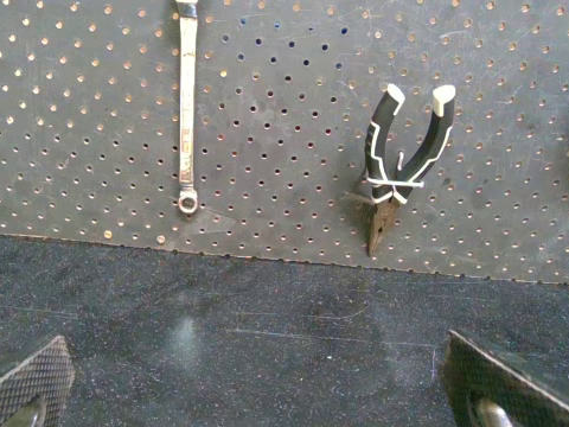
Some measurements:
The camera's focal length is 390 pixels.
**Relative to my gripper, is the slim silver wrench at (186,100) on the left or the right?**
left

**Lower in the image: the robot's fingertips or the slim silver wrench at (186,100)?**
the robot's fingertips

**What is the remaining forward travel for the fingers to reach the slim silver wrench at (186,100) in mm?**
243

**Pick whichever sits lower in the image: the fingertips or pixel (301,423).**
pixel (301,423)

